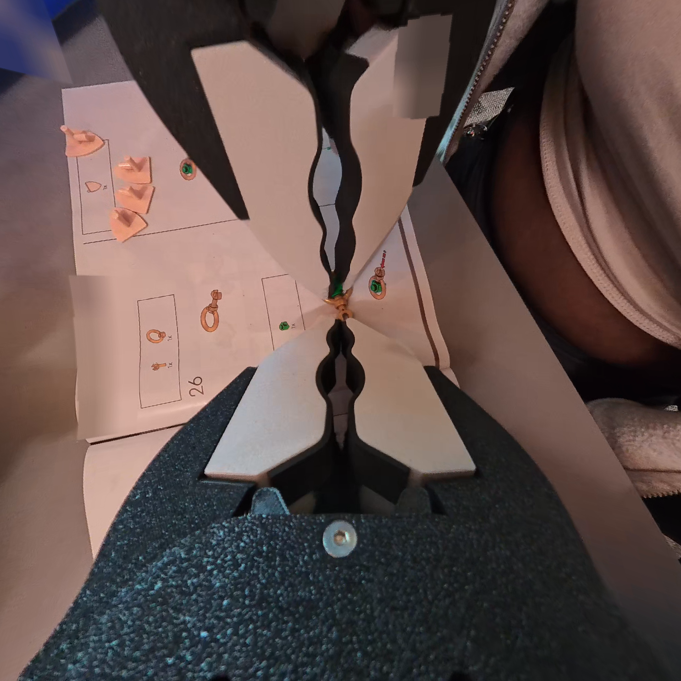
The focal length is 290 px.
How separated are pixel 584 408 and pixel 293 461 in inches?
6.32

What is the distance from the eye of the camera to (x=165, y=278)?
14.8cm

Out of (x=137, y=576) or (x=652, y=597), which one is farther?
(x=652, y=597)

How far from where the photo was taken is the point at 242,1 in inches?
2.51

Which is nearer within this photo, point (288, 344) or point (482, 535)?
point (482, 535)

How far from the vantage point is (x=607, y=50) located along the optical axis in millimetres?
127

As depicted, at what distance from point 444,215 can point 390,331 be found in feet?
0.248

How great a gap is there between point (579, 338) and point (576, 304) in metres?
0.026

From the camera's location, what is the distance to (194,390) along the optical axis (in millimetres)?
140

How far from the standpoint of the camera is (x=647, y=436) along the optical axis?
6.26 inches

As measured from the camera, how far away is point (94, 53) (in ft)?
0.546

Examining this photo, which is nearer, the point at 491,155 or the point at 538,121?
the point at 538,121

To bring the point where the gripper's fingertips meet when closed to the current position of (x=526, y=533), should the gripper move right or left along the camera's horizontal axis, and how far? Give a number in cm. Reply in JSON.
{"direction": "right", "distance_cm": 3.5}

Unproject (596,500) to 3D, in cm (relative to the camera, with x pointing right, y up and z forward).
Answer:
(12.6, -7.9, 14.1)

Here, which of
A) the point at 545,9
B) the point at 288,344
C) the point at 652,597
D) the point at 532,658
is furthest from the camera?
the point at 545,9

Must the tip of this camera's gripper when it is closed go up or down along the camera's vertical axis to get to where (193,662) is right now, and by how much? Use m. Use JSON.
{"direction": "down", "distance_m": 0.051}

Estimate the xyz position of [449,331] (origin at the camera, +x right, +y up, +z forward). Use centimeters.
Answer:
(5.8, 0.5, 15.2)

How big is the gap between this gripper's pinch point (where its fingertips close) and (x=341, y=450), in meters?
0.062

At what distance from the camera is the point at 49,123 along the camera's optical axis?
6.23 inches

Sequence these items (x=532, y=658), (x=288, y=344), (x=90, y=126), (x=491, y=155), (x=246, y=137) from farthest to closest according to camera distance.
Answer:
(x=491, y=155)
(x=90, y=126)
(x=288, y=344)
(x=246, y=137)
(x=532, y=658)

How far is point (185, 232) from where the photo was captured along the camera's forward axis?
0.501 ft

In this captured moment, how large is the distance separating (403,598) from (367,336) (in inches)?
3.13

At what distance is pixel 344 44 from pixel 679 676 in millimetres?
288

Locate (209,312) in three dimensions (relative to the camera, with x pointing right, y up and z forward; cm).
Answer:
(-6.7, 1.4, 14.7)

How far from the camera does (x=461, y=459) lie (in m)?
0.067

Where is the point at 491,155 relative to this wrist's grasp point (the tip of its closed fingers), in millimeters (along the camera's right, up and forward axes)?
(128, 148, 98)

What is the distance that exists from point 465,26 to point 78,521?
0.229 metres
